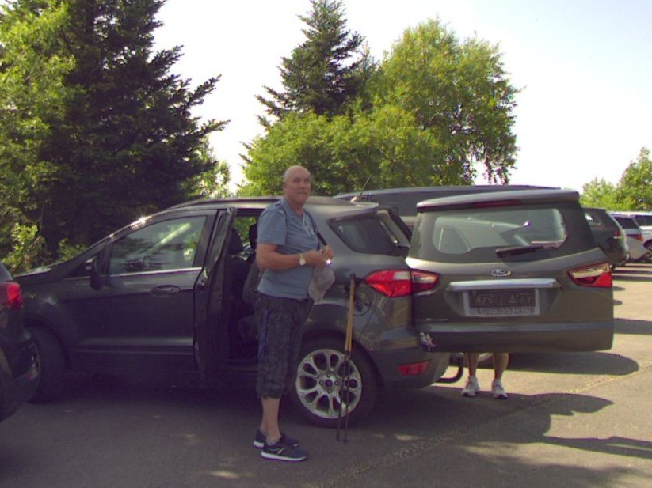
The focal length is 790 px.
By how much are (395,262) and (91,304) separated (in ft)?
7.91

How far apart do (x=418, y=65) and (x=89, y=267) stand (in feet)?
79.0

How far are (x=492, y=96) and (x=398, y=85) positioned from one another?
175 inches

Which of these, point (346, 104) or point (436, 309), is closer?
point (436, 309)

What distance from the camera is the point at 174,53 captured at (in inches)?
593

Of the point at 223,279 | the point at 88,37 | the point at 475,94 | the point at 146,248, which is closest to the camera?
the point at 223,279

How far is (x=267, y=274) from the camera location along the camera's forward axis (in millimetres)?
4968

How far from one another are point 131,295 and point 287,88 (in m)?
24.8

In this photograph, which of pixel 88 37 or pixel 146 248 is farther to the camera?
pixel 88 37

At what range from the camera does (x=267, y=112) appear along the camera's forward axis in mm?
30293

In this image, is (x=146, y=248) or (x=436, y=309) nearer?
(x=436, y=309)

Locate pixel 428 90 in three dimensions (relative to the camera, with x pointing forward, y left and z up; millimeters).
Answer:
(28913, -3503, 5247)

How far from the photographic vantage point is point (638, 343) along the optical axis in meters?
10.0

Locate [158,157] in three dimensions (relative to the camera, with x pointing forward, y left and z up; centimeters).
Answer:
(1374, 296, 147)

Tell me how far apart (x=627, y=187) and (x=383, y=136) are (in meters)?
22.0

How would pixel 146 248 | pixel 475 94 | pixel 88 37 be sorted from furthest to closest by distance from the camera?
1. pixel 475 94
2. pixel 88 37
3. pixel 146 248

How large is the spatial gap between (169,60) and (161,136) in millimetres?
1619

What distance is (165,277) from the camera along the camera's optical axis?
19.6ft

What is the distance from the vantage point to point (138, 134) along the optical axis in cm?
1424

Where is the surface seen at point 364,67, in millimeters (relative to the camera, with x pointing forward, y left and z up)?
(33005, -1536, 6991)

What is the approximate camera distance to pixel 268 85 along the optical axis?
29816 mm

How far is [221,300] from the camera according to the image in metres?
5.13

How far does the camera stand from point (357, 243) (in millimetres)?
6007
